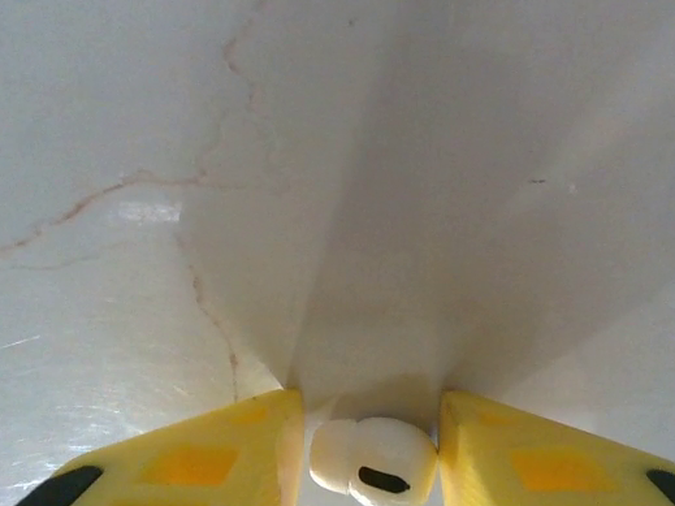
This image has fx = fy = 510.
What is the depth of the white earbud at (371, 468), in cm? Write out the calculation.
Actual span: about 2.3 cm
Endpoints: (308, 452), (433, 484)
Span in pixels = sqrt((433 - 308)^2 + (484 - 452)^2) = 129 px
Depth = focal length * actual span / span in pixels = 510 * 2.3 / 129 = 9.1 cm
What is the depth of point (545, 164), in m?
0.065
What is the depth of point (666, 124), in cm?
6.2
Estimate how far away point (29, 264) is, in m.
0.074
